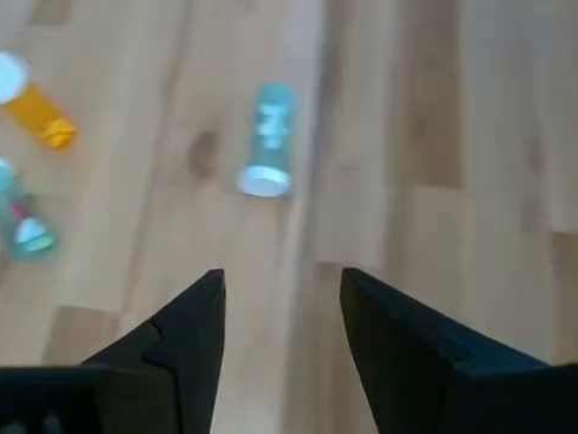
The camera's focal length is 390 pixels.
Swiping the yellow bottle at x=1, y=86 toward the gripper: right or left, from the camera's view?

right

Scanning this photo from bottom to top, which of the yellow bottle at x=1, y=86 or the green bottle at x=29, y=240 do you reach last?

the yellow bottle

